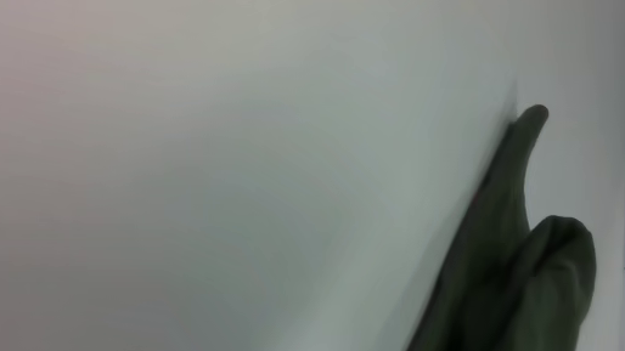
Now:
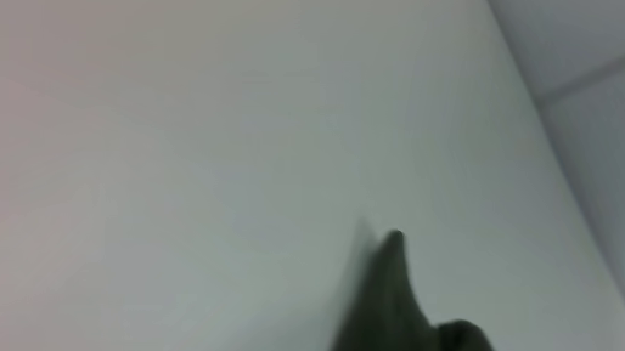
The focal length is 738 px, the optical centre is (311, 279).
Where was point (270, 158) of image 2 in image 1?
out of view
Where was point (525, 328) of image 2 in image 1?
[570, 168]
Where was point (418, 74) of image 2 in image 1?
out of view
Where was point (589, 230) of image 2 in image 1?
out of view
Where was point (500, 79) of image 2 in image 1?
out of view
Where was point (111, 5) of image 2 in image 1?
out of view
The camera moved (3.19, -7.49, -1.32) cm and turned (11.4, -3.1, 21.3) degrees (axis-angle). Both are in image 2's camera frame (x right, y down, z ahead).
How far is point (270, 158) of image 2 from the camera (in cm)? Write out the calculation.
In image 1: out of view, so can't triangulate
Estimated depth ~ 28.2 cm
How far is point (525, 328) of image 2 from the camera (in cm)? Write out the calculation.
In image 1: (570, 168)
Lens distortion: small
Without the rotation = (570, 168) rotated by (-11.4, 3.1, -21.3) degrees = (577, 218)
Parallax in y = 218 - 328 = -110 px
Pixels from centre = 218 - 279 = -61 px
Depth = (focal length * move down - pixels from centre * move ahead) / parallax = (738 * (-7.49) - (-61) * (-1.32)) / (-110) = (-5527.62 - 80.52) / (-110) = -5608.14 / (-110) = 51.0 cm
